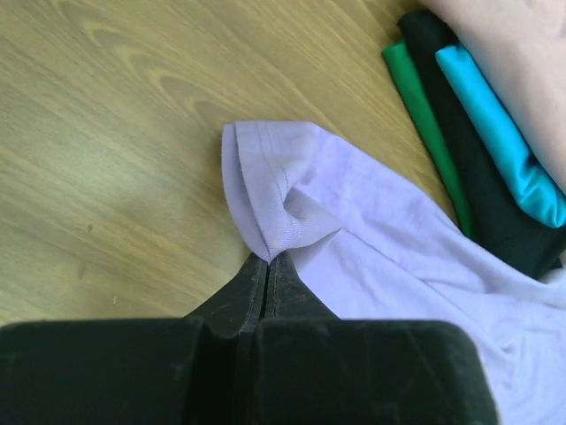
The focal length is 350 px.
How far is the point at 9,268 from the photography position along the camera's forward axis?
0.639ft

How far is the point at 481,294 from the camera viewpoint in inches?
13.35

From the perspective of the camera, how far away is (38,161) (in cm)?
20.0

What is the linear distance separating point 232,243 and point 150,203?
0.06 metres

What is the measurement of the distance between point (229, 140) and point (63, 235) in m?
0.12

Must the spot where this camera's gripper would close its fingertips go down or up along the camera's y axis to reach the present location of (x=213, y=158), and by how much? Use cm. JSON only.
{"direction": "up", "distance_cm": 5.7}

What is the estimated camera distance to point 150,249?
0.743 ft

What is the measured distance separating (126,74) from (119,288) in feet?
0.45

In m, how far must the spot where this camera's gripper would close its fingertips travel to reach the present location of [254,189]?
0.05

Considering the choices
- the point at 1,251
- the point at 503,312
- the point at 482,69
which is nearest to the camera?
the point at 1,251

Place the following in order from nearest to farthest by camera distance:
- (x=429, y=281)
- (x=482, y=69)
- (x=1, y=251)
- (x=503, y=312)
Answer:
(x=1, y=251) → (x=482, y=69) → (x=429, y=281) → (x=503, y=312)

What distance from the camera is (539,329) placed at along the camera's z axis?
39.8 centimetres

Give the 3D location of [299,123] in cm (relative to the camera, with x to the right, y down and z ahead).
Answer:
(1.0, -6.7, 24.8)

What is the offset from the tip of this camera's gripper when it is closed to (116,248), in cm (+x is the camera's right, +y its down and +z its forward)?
(-10.1, 0.3, 6.8)

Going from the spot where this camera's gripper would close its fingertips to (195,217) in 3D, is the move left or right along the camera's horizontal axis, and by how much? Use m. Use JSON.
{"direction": "left", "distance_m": 0.056}

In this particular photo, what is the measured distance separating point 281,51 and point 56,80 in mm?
153

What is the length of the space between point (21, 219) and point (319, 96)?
0.22m

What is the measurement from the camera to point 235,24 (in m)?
0.25

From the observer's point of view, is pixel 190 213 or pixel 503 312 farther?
pixel 503 312

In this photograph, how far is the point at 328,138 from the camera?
0.853 ft

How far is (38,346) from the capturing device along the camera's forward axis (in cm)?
3.3

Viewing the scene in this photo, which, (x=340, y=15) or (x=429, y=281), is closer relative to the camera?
(x=340, y=15)

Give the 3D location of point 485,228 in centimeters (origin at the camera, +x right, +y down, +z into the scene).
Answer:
(18.0, 1.0, 30.8)

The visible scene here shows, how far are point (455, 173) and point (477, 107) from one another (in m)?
0.06

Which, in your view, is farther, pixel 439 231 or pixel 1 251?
pixel 439 231

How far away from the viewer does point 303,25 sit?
27.1 cm

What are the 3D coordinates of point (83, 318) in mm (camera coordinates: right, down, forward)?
(-125, 62, 212)
